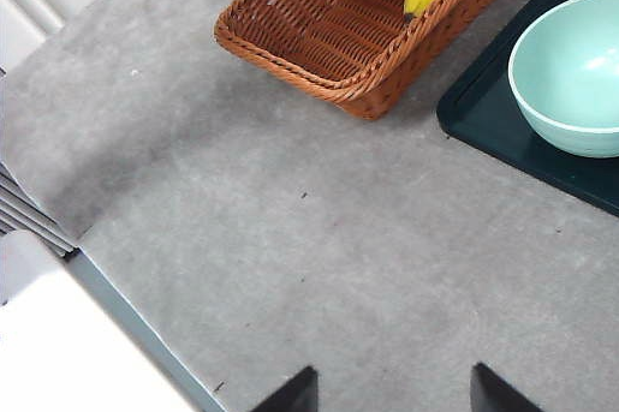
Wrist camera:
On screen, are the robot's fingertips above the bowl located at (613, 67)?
no
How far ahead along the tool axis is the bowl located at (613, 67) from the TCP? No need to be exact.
0.30 meters
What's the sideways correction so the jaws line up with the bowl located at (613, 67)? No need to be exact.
right by 0.16 meters
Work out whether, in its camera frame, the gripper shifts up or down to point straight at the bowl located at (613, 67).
up
